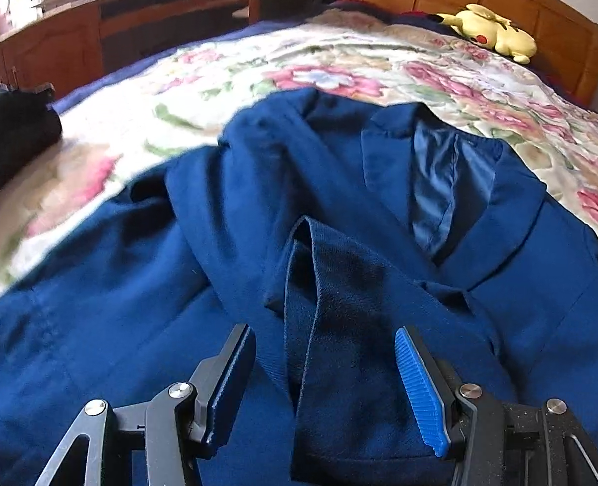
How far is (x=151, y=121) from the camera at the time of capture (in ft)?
1.155

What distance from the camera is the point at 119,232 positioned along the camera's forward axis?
7.61 inches

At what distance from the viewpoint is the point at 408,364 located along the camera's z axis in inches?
3.57

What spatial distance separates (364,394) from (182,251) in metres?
0.142

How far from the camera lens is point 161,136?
32.2 centimetres

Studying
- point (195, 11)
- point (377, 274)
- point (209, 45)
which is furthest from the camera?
point (195, 11)

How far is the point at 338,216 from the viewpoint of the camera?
200mm

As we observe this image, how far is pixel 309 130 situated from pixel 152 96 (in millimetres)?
329

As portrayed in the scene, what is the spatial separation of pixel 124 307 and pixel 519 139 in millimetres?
586

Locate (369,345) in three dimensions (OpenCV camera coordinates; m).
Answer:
(0.029, 0.043, 0.122)

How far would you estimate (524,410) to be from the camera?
0.188ft

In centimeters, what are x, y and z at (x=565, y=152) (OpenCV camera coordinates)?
(52.8, -19.2, 41.8)

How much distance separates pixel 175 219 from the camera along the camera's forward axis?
21.1cm

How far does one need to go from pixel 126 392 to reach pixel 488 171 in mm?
336

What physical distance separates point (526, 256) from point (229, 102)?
398 millimetres

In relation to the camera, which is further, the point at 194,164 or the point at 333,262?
the point at 194,164

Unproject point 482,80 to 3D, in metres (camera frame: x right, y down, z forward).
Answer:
(0.548, -0.508, 0.715)

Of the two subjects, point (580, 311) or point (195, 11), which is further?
point (195, 11)

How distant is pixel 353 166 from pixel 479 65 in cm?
99.1

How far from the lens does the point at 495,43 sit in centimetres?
84.9

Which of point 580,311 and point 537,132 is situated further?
point 537,132

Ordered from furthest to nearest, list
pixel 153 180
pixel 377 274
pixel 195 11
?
pixel 195 11 → pixel 153 180 → pixel 377 274

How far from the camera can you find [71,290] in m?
0.163
